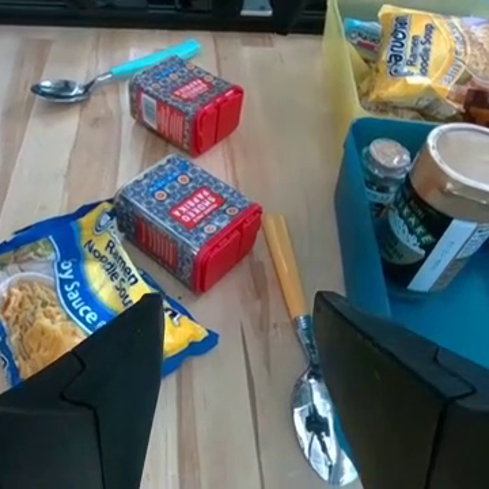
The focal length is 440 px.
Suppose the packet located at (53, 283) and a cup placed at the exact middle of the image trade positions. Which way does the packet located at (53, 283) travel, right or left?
Right.
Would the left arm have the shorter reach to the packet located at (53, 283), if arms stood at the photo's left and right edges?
Yes.
